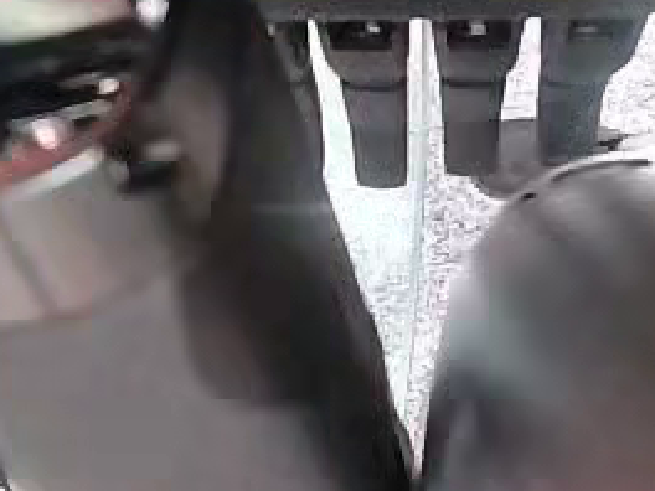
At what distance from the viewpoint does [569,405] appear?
7.3 centimetres

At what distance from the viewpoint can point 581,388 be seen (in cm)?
7.4

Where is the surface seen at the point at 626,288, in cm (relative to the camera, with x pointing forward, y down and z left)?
(8.4, 0.5, -3.4)

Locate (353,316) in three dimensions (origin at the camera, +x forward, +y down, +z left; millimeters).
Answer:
(82, 8, -3)

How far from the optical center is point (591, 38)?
0.11 meters

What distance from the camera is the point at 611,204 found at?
0.10 m

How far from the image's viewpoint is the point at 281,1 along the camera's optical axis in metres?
0.08

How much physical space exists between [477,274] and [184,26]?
0.220 feet

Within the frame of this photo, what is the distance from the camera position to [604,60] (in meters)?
0.12

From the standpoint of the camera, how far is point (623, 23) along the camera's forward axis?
0.10 meters

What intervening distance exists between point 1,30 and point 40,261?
1.9 centimetres

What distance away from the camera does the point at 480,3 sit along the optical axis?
0.08 m

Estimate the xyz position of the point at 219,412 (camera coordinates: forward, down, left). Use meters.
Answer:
(0.067, 0.015, 0.009)

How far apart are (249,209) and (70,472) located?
0.094 ft

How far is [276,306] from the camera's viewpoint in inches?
2.66

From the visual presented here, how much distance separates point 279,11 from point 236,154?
0.03 metres
